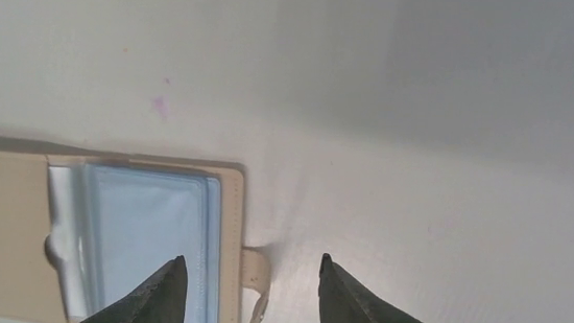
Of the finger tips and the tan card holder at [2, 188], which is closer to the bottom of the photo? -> The finger tips are closer to the bottom edge than the tan card holder at [2, 188].
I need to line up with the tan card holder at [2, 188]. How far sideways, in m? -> Maybe 0.135 m to the left.
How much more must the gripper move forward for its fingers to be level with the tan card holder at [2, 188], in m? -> That'd be 0.084 m.
